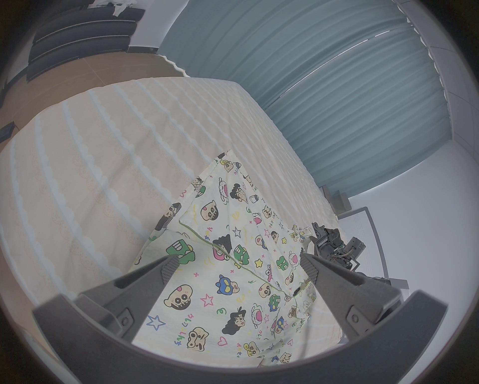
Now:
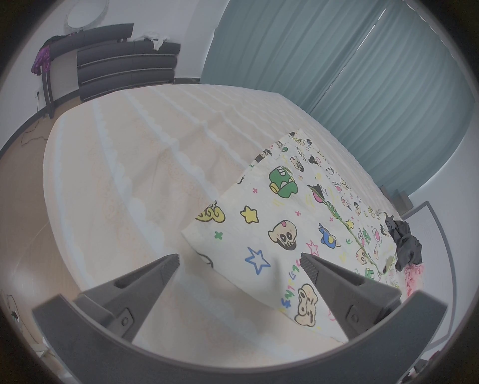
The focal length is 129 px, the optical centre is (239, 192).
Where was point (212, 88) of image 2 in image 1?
[141, 88]
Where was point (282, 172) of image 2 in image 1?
[178, 247]
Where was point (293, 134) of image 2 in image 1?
[222, 156]
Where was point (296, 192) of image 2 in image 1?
[193, 260]
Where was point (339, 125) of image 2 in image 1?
[293, 125]
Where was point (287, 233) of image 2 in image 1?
[183, 295]
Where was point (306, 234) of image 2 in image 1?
[203, 290]
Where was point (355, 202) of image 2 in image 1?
[273, 231]
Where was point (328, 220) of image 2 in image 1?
[229, 271]
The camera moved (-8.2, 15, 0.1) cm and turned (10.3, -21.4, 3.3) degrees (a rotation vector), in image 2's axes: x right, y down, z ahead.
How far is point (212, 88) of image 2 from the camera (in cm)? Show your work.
Match in image 1: (141, 88)
Lens distortion: too large to triangulate
Depth by eye ≈ 39.2 cm
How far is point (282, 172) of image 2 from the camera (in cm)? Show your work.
Match in image 1: (178, 247)
Lens distortion: too large to triangulate
Depth by eye ≈ 18.6 cm
